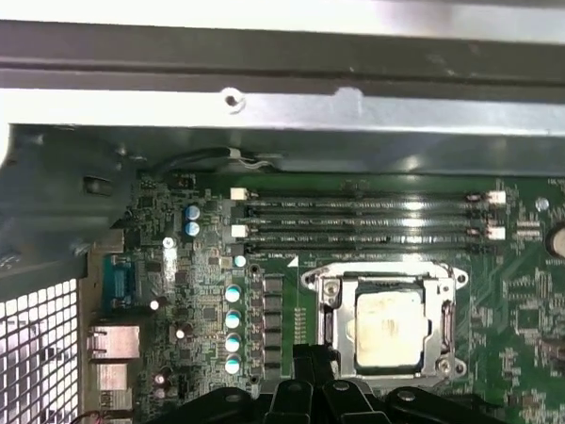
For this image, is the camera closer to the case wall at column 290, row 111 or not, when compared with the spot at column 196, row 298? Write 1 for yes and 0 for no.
1

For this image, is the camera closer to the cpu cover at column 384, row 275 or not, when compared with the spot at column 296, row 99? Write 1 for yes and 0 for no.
0

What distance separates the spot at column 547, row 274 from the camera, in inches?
9.0 inches

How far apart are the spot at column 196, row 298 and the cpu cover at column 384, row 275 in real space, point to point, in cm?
11.2 centimetres

